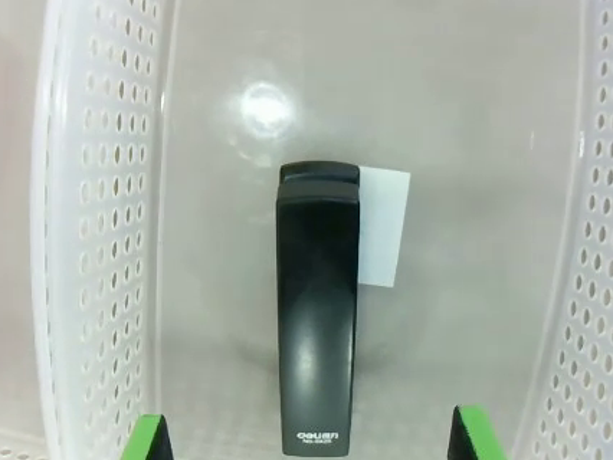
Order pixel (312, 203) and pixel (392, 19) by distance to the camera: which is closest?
Pixel (312, 203).
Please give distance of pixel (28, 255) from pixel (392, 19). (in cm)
19.8 centimetres.
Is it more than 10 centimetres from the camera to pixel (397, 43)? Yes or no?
Yes.
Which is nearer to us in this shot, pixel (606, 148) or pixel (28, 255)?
Pixel (606, 148).
